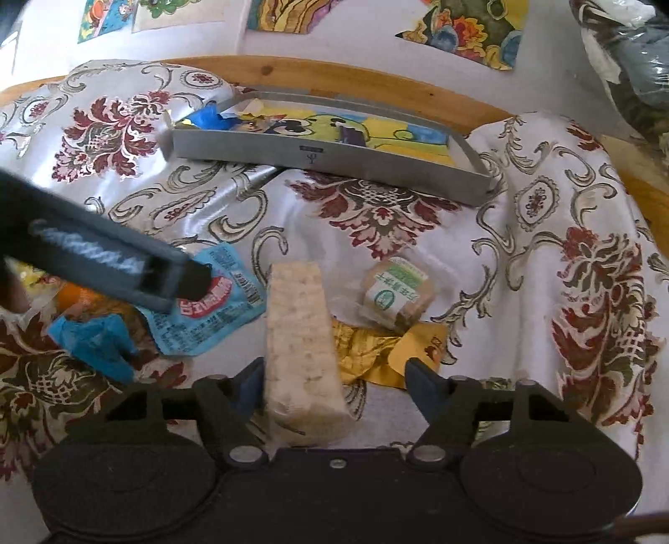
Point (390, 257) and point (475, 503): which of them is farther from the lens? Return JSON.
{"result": "point (390, 257)"}
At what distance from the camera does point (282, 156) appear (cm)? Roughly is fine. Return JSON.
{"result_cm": 29}
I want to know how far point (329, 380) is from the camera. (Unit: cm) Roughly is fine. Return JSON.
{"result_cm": 11}
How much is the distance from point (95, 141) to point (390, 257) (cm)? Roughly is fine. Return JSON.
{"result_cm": 37}
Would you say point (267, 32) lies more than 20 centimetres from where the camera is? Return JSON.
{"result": true}
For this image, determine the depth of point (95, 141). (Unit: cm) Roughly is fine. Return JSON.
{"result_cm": 26}
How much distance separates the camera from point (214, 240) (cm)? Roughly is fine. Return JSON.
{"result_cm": 22}
